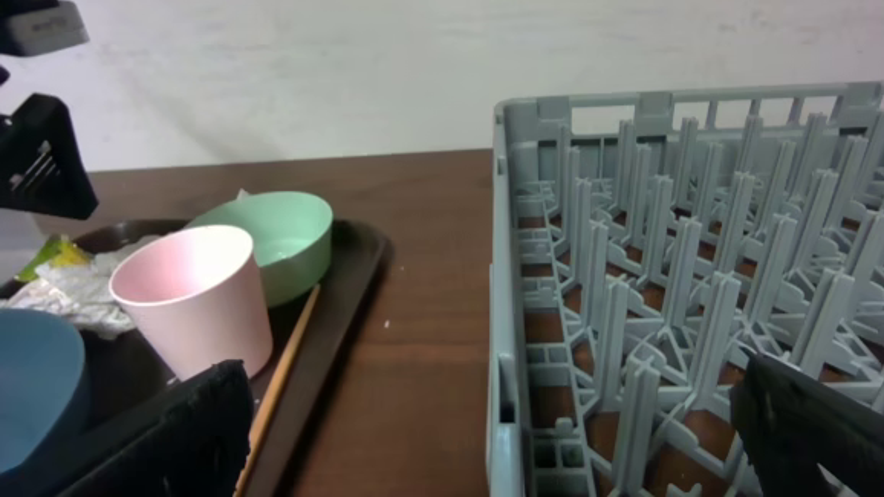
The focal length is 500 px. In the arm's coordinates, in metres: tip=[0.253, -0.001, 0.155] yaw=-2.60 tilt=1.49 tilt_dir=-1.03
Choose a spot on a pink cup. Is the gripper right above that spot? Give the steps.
Pink cup: pixel (211, 314)
Where the gripper would land: below the picture
Offset right in the picture ≈ -0.155 m
Offset up in the picture ≈ 0.141 m
Picture right, in the arm's axes = (cos(yaw), sin(yaw)) = (cos(-2.60), sin(-2.60)) = (-0.857, -0.516)
Picture up, in the arm's axes = (-sin(yaw), cos(yaw)) = (0.516, -0.857)
Move = offset right × picture right + offset up × picture up = -0.155 × (-0.857, -0.516) + 0.141 × (0.516, -0.857) = (0.206, -0.041) m
Target = tip + move = (0.253, -0.001) + (0.206, -0.041) = (0.459, -0.042) m
Length of the move = √(0.206² + (-0.041)²) = 0.210 m
Lined up (within 0.02 m)? 0.210 ≥ 0.02, so no
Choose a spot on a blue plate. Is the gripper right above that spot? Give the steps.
Blue plate: pixel (42, 346)
Where the gripper would land: below the picture
Offset right in the picture ≈ -0.279 m
Offset up in the picture ≈ 0.156 m
Picture right, in the arm's axes = (cos(yaw), sin(yaw)) = (cos(-2.60), sin(-2.60)) = (-0.857, -0.516)
Picture up, in the arm's axes = (-sin(yaw), cos(yaw)) = (0.516, -0.857)
Move = offset right × picture right + offset up × picture up = -0.279 × (-0.857, -0.516) + 0.156 × (0.516, -0.857) = (0.320, 0.010) m
Target = tip + move = (0.253, -0.001) + (0.320, 0.010) = (0.573, 0.009) m
Length of the move = √(0.320² + 0.010²) = 0.320 m
Lined up (within 0.02 m)? 0.320 ≥ 0.02, so no
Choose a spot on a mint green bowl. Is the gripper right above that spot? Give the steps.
Mint green bowl: pixel (286, 216)
Where the gripper would land: below the picture
Offset right in the picture ≈ -0.185 m
Offset up in the picture ≈ 0.313 m
Picture right, in the arm's axes = (cos(yaw), sin(yaw)) = (cos(-2.60), sin(-2.60)) = (-0.857, -0.516)
Picture up, in the arm's axes = (-sin(yaw), cos(yaw)) = (0.516, -0.857)
Move = offset right × picture right + offset up × picture up = -0.185 × (-0.857, -0.516) + 0.313 × (0.516, -0.857) = (0.320, -0.173) m
Target = tip + move = (0.253, -0.001) + (0.320, -0.173) = (0.573, -0.174) m
Length of the move = √(0.320² + (-0.173)²) = 0.364 m
Lined up (within 0.02 m)? 0.364 ≥ 0.02, so no
